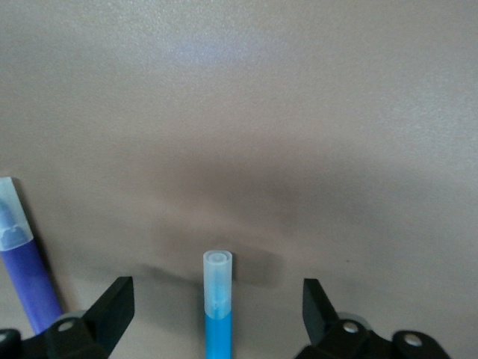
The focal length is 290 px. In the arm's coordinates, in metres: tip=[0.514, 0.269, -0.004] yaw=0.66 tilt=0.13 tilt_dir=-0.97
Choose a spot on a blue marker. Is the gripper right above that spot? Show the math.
Blue marker: at (217, 303)
Spot straight below the gripper: (221, 286)
Gap right in the picture ≈ -0.002 m
Gap up in the picture ≈ -0.007 m
Picture right, in the arm's axes = (cos(yaw), sin(yaw)) = (cos(0.66), sin(0.66)) = (0.790, 0.613)
Picture up, in the arm's axes = (-sin(yaw), cos(yaw)) = (-0.613, 0.790)
Move = gap right × picture right + gap up × picture up = -0.002 × (0.790, 0.613) + (-0.007) × (-0.613, 0.790) = (0.003, -0.007) m
Target = tip + move = (0.514, 0.269) + (0.003, -0.007) = (0.517, 0.262) m
Distance to move = √(0.003² + (-0.007)²) = 0.008 m
Lined up (within 0.02 m)? 0.008 < 0.02, so yes
